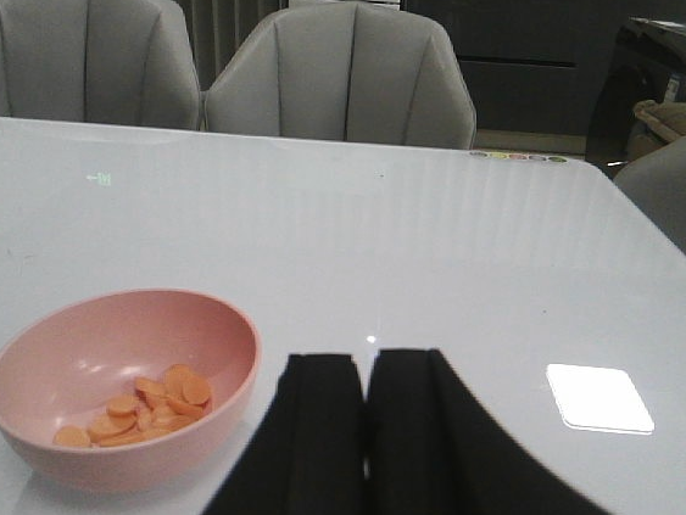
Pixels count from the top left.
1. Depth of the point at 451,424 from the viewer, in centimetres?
roughly 8.8 centimetres
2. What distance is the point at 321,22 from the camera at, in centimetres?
roughly 110.4 centimetres
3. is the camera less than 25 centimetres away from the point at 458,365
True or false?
false
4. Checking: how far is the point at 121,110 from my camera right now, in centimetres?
roughly 113.0 centimetres
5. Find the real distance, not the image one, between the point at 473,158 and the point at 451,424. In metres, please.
roughly 0.778 metres
